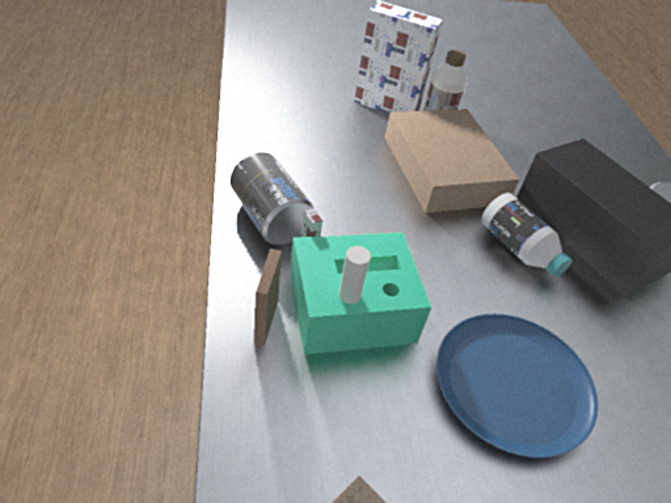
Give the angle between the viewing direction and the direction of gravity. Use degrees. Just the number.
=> 44
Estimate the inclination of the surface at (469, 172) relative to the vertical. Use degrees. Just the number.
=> 90
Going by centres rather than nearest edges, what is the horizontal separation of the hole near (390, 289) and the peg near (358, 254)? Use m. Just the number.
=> 0.047
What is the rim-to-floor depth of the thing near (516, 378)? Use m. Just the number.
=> 0.011
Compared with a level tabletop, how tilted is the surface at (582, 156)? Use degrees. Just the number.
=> 0
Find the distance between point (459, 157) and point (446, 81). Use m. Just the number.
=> 0.147
